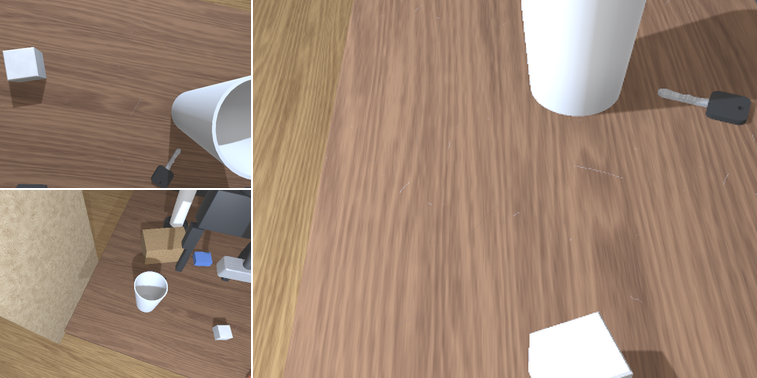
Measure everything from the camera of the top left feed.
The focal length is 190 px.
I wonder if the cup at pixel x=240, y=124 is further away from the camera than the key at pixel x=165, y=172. No
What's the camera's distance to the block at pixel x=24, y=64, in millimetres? Around 200 mm
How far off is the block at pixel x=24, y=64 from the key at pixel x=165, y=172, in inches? Around 8.6 in
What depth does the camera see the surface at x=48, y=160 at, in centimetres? Around 23.6 cm
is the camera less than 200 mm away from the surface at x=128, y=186 No
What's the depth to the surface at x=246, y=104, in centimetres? Around 20.3 cm
